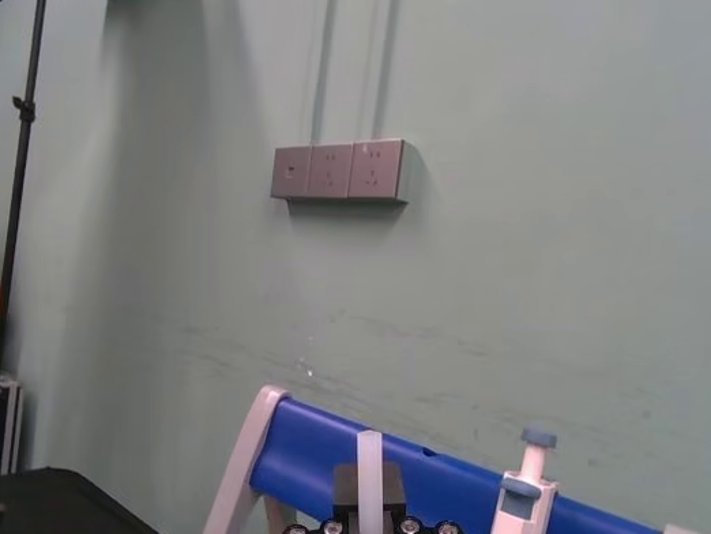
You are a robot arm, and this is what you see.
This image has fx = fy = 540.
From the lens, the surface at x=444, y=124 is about 30.7 inches away.
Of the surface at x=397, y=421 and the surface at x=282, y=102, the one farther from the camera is the surface at x=282, y=102.
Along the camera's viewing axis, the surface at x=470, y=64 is 30.1 inches out.
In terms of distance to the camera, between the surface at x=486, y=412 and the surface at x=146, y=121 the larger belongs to the surface at x=146, y=121.
